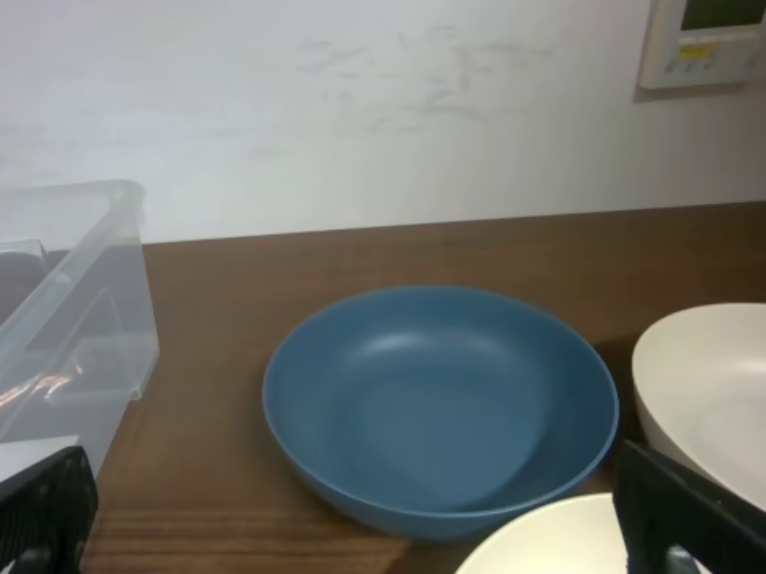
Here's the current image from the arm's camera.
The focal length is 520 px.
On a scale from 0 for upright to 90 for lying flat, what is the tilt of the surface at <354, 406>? 83 deg
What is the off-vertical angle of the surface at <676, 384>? 35 deg
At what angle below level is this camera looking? 30 deg
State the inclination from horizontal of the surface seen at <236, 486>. 0 deg
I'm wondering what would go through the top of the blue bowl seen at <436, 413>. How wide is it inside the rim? 7.5 inches
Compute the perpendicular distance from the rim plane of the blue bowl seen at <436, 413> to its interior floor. 1.8 inches
